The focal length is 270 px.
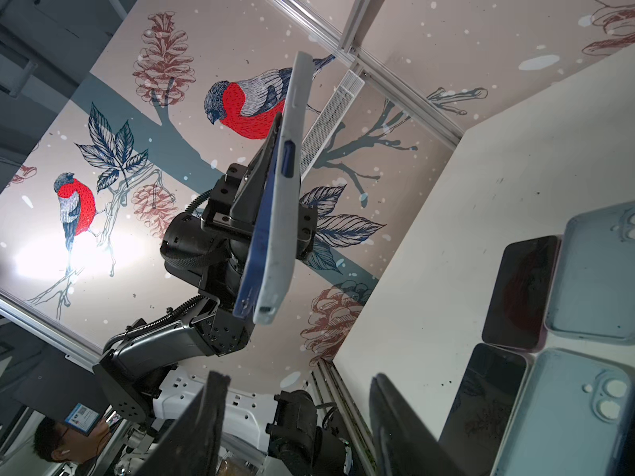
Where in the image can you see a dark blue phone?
[257,248]

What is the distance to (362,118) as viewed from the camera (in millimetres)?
800

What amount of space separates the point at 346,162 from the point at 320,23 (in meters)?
0.361

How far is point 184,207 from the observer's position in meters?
0.709

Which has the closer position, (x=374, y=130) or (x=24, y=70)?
(x=374, y=130)

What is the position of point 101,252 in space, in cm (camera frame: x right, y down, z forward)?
(-57.3, 3.6, 66.7)

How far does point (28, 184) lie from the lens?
630mm

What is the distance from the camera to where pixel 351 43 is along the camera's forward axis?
72.4 centimetres

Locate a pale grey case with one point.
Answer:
(280, 248)

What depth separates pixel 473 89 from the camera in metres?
0.679

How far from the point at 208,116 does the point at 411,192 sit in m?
0.621

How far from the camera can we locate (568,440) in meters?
0.254

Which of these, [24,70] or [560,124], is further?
[24,70]

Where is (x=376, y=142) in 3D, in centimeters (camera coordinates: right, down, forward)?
(17.2, -26.6, 80.8)

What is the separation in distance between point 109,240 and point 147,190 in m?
0.156

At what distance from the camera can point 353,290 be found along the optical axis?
0.798m

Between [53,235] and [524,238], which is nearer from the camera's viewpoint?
[524,238]

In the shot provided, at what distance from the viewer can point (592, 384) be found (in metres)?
0.263

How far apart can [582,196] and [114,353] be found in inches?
26.81
